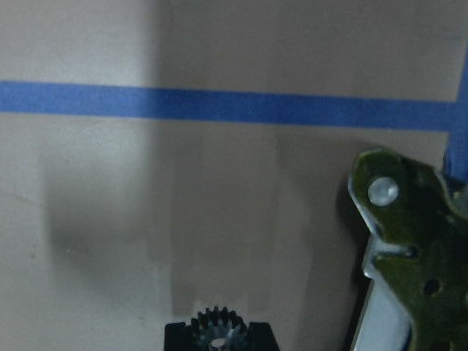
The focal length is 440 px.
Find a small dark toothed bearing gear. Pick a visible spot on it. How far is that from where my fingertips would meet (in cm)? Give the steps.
Where the fingertips would meet: at (217, 350), depth ≈ 16.0 cm
Small dark toothed bearing gear: at (220, 333), depth ≈ 14.7 cm
Forward = object depth - fingertip depth = 14.7 - 16.0 = -1.3 cm
Right of the fingertips ≈ 0.0 cm
Down from the fingertips ≈ -1.1 cm
Straight-line distance = sqrt(forward^2 + right^2 + down^2) = sqrt((-1.3)^2 + 0.0^2 + (-1.1)^2) = 1.7 cm
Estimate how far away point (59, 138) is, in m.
0.142
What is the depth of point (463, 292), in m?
0.144
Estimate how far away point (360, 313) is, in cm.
16.8
